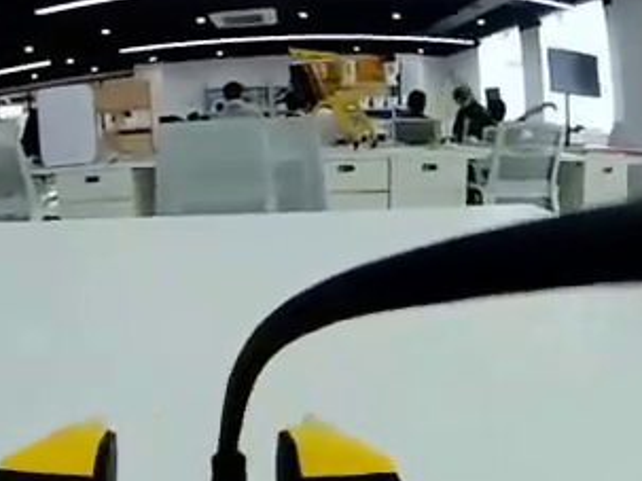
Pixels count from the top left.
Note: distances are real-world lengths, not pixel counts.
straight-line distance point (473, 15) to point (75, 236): 614.1 cm
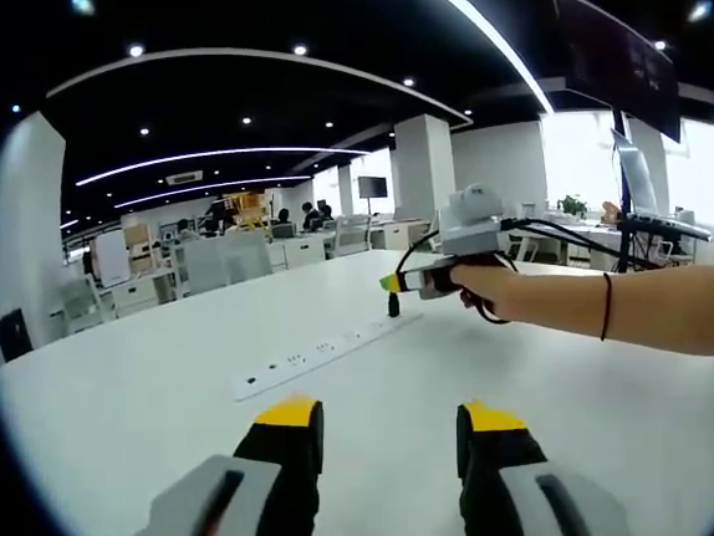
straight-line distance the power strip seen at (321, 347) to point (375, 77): 335.2 cm
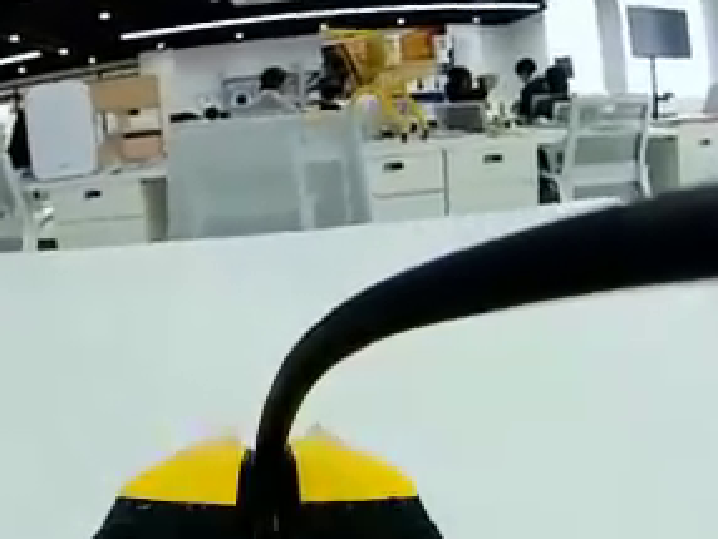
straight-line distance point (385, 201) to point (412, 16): 360.8 cm
